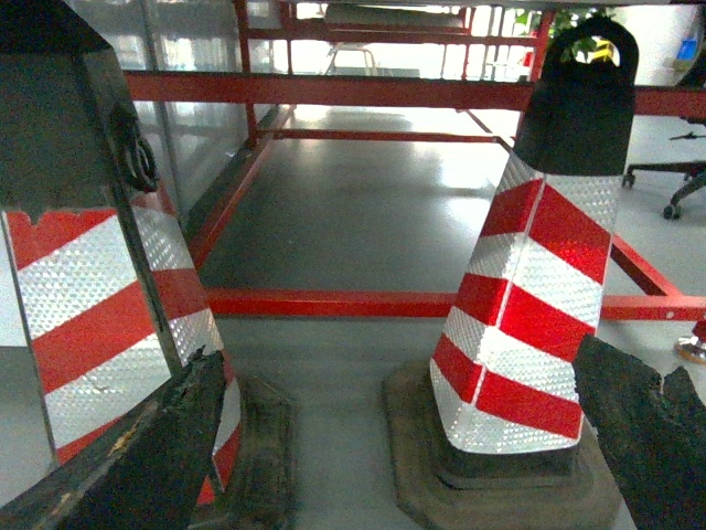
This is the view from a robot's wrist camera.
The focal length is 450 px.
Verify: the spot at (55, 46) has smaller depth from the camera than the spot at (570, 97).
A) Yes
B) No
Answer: A
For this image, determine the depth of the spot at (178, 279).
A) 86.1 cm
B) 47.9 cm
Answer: B
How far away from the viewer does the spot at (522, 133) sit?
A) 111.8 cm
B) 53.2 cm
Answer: B
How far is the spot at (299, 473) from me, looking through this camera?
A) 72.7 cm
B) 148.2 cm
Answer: A
